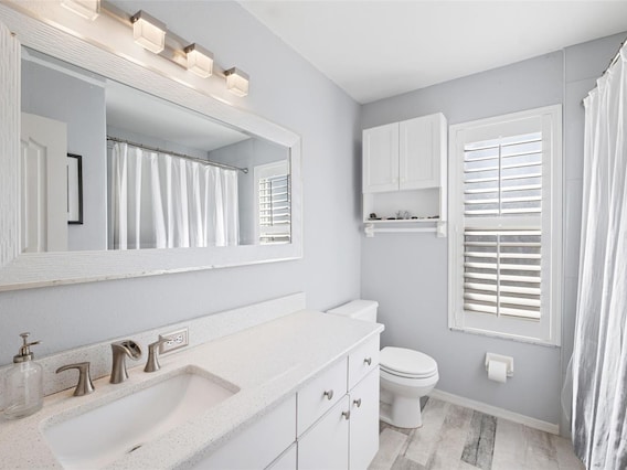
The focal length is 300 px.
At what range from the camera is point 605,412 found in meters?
1.33

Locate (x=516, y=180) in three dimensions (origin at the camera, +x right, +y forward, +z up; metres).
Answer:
(1.43, 2.13, 0.39)

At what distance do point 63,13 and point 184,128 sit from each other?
498 mm

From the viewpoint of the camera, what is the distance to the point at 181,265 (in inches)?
50.7

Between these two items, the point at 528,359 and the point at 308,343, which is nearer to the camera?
the point at 308,343

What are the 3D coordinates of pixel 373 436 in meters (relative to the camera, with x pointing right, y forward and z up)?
(0.34, 1.67, -1.13)

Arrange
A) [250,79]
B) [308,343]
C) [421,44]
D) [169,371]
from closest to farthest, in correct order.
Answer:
[169,371] → [308,343] → [250,79] → [421,44]

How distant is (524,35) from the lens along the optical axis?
1878 millimetres

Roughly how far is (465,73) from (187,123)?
2113 millimetres

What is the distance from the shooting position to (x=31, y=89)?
886 millimetres

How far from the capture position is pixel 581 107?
194cm

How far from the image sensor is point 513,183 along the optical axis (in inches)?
84.0

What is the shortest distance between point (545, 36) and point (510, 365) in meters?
2.19

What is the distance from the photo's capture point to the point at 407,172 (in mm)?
2357

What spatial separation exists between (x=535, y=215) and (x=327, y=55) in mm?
1816

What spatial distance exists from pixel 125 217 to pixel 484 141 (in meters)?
2.37

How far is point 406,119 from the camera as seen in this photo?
8.49 ft

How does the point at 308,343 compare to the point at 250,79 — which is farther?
the point at 250,79

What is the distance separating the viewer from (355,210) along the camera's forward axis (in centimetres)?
271

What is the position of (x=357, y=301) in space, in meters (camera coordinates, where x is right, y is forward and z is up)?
(0.38, 2.61, -0.58)

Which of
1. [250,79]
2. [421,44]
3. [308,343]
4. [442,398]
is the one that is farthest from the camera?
[442,398]

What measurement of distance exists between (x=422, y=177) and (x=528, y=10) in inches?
42.5

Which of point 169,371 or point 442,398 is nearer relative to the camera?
point 169,371
